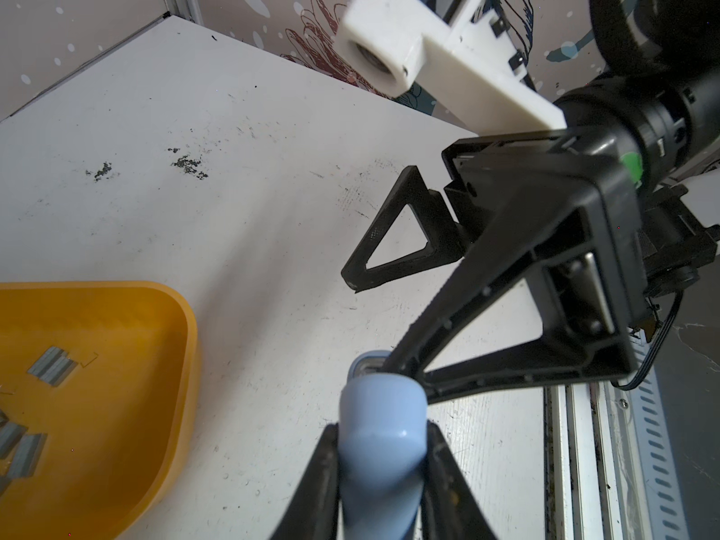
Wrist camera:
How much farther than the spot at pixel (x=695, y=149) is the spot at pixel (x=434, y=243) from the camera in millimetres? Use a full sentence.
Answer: The difference in camera distance, the spot at pixel (x=434, y=243) minus the spot at pixel (x=695, y=149), is 75 mm.
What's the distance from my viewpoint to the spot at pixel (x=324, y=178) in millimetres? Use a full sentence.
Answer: The spot at pixel (x=324, y=178) lies at roughly 426 mm from the camera.
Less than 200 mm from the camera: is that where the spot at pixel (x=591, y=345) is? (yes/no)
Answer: Yes.
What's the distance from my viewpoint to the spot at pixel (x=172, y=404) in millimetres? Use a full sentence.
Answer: The estimated depth of the spot at pixel (x=172, y=404) from the camera is 278 mm.
